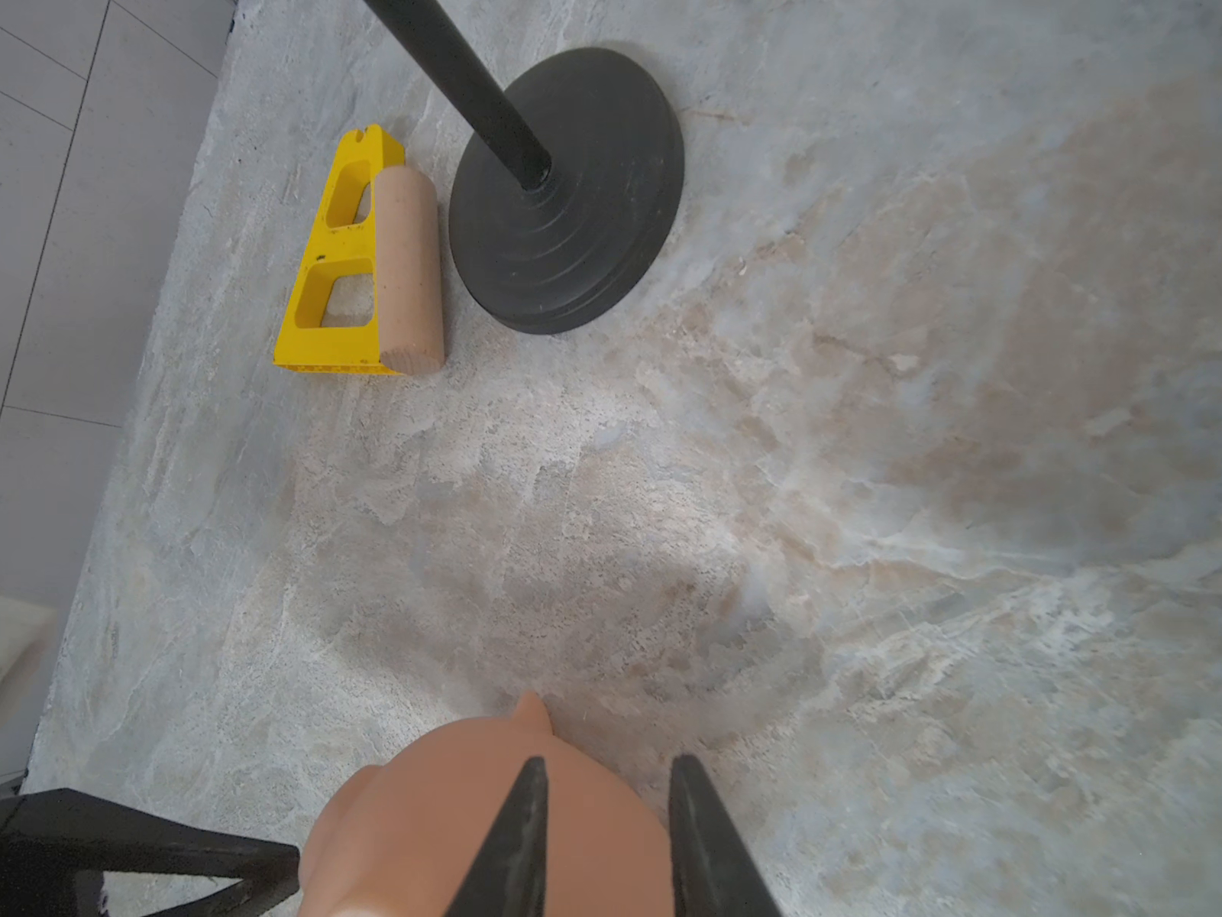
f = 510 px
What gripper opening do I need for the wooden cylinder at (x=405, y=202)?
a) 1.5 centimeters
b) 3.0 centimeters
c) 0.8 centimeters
b
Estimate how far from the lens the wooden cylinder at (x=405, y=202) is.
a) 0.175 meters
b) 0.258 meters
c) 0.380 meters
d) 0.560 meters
b
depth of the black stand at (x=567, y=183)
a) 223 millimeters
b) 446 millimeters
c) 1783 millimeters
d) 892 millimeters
a
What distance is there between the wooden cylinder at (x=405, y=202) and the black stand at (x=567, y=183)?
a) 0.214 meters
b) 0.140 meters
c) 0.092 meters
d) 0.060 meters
c
